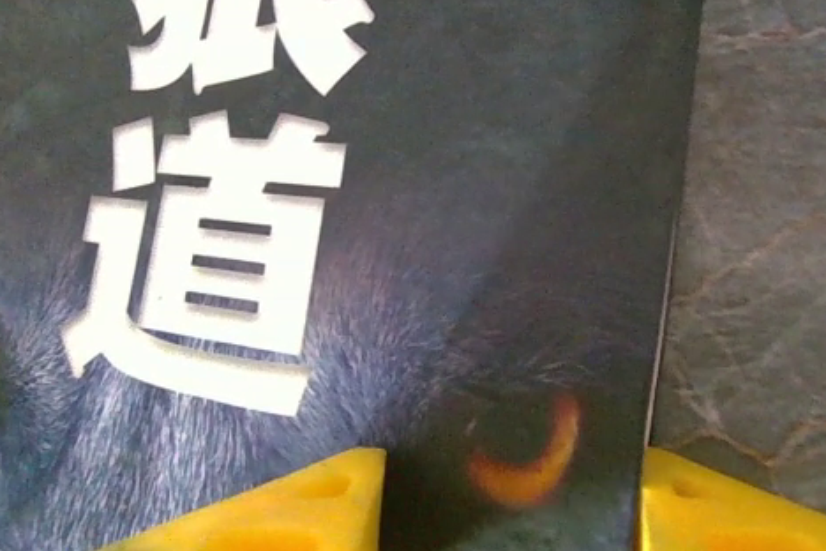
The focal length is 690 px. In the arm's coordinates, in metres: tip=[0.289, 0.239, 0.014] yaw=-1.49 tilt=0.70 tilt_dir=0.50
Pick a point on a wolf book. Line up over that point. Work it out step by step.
Wolf book: at (316, 99)
Going straight down, the gripper lands at: (520, 486)
Offset right in the picture ≈ -0.035 m
Offset up in the picture ≈ 0.061 m
Picture right, in the arm's axes = (cos(yaw), sin(yaw)) = (cos(-1.49), sin(-1.49)) = (0.081, -0.997)
Picture up, in the arm's axes = (-sin(yaw), cos(yaw)) = (0.997, 0.081)
Move = offset right × picture right + offset up × picture up = -0.035 × (0.081, -0.997) + 0.061 × (0.997, 0.081) = (0.058, 0.040) m
Target = tip + move = (0.289, 0.239) + (0.058, 0.040) = (0.347, 0.279) m
Length of the move = √(0.058² + 0.040²) = 0.070 m
Already lined up (within 0.02 m)? 0.070 ≥ 0.02, so no
